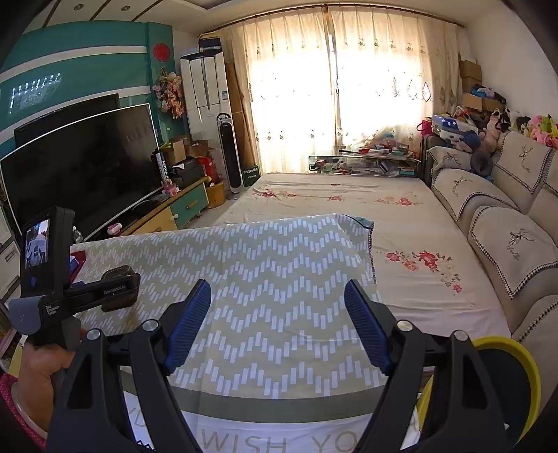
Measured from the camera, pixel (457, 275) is 0.772 m away.
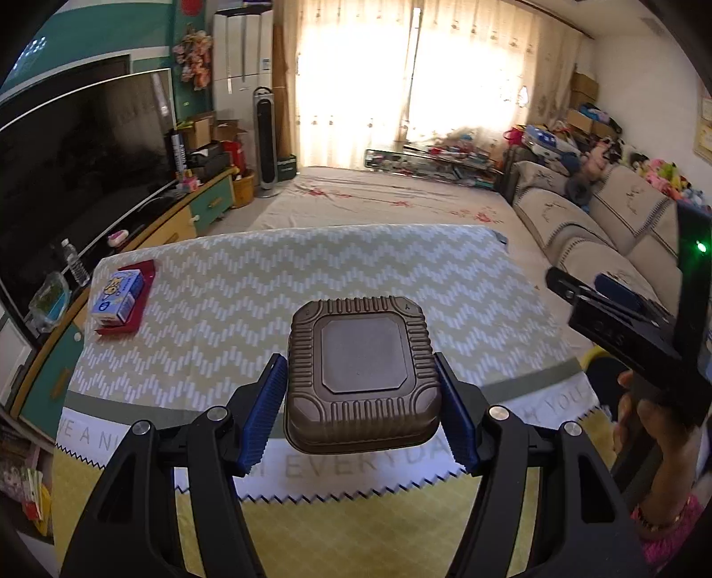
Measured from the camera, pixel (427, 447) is 0.184 m away.
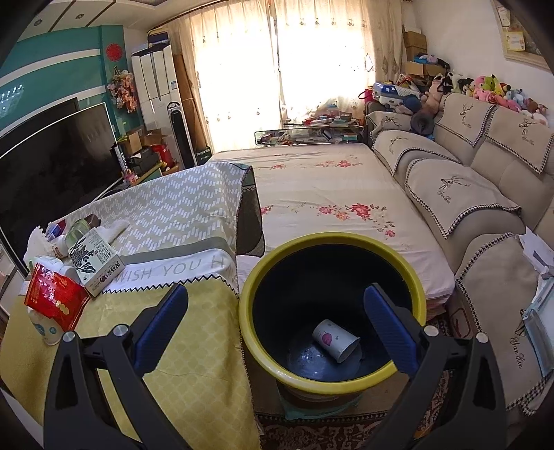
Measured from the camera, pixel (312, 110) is 2.368 m away.
